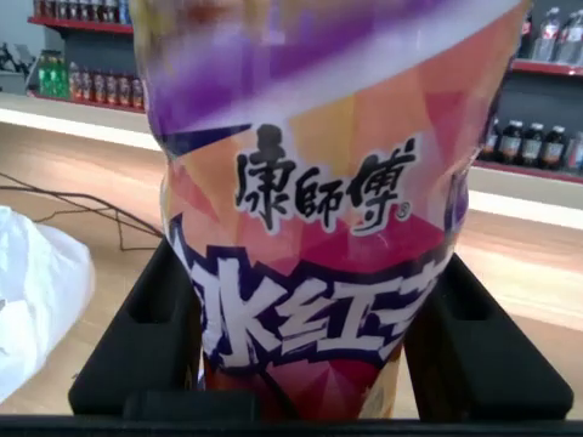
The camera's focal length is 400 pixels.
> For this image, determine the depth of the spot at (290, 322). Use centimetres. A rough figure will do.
I'd estimate 7 centimetres.
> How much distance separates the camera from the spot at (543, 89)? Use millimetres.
1780 millimetres or so.
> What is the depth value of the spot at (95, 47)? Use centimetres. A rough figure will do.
215 centimetres or so.
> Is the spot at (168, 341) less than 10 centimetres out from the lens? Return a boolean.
true
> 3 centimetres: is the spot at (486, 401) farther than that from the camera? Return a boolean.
true
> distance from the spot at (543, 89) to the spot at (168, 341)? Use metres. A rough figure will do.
Around 2.12 metres.
